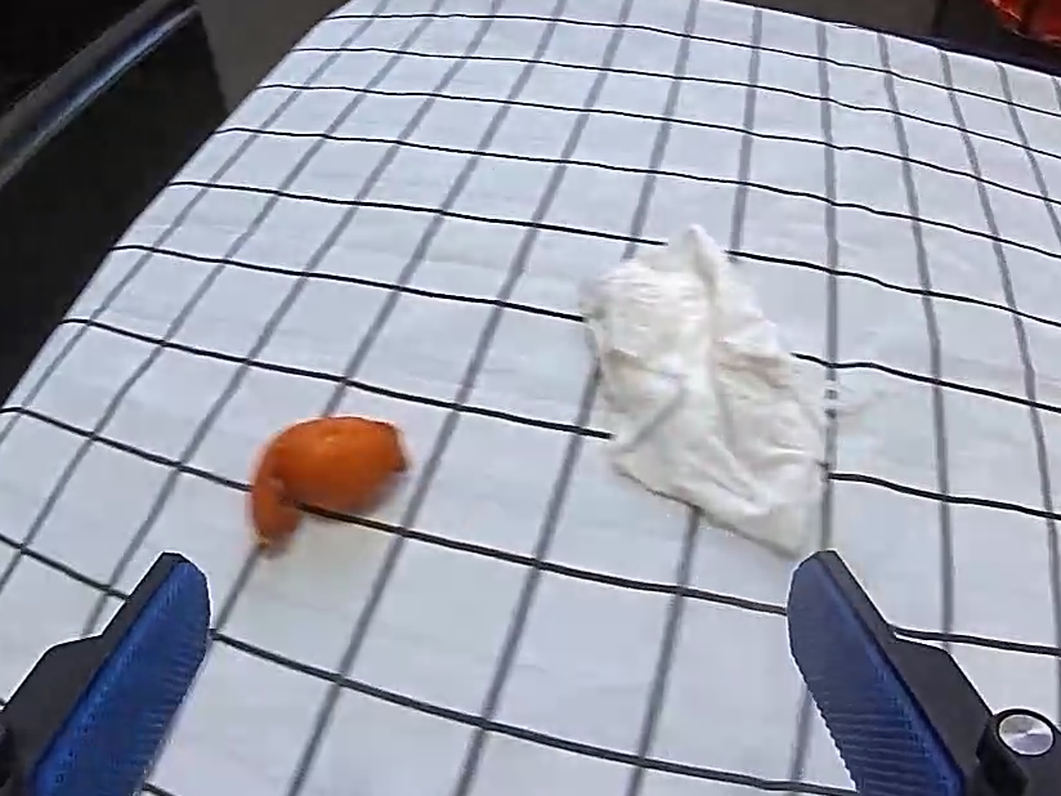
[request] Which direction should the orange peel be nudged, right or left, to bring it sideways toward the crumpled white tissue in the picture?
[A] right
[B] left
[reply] [A]
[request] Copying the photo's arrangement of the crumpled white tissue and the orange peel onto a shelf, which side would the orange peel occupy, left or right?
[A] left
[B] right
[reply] [A]
